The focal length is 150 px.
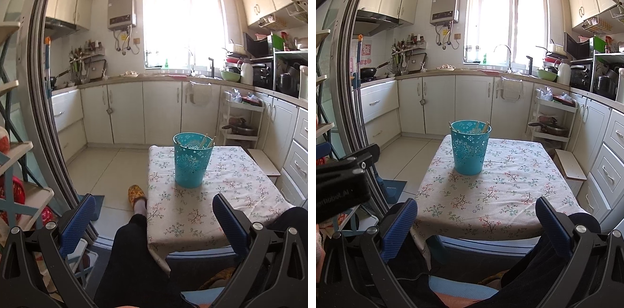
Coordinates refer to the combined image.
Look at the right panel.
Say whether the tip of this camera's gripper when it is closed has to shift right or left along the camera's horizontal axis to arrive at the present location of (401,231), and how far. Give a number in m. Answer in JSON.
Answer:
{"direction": "left", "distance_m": 0.054}

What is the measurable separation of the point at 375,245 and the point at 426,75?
60.92 inches

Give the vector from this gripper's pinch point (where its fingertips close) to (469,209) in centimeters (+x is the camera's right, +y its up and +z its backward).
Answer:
(-1.0, -10.4, -24.1)

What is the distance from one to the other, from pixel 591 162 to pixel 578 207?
0.59 metres

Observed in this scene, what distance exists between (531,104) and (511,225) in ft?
3.91

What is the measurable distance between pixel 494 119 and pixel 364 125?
1119 mm

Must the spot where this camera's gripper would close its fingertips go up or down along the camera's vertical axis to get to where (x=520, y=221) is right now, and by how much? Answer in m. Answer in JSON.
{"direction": "down", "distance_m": 0.129}

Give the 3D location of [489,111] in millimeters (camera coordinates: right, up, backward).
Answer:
(182, 409, -1353)

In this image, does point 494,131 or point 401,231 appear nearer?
point 401,231

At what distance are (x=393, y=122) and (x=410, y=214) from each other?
171.5 cm

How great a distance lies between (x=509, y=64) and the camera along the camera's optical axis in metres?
1.45

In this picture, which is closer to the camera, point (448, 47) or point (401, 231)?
point (401, 231)

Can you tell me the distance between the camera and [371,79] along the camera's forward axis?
1196 millimetres

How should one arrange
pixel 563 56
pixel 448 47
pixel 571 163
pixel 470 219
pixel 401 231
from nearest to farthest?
1. pixel 401 231
2. pixel 470 219
3. pixel 571 163
4. pixel 563 56
5. pixel 448 47

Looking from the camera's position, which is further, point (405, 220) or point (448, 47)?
point (448, 47)

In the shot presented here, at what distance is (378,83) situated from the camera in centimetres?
109.6

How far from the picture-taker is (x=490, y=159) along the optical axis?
585 mm

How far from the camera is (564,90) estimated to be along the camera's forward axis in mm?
1061

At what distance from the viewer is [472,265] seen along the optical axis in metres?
0.55

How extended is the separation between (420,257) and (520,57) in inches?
81.31

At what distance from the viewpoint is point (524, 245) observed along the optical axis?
63.3 cm

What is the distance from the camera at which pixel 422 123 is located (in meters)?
1.58

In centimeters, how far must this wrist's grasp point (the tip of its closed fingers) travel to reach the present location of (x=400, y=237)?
7.6

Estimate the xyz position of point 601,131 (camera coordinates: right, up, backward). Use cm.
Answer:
(79.4, 14.7, -61.1)

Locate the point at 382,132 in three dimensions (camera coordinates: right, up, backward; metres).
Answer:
(-0.951, 0.237, -1.363)

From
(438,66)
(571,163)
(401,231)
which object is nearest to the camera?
(401,231)

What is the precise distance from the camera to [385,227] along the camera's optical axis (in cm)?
6.9
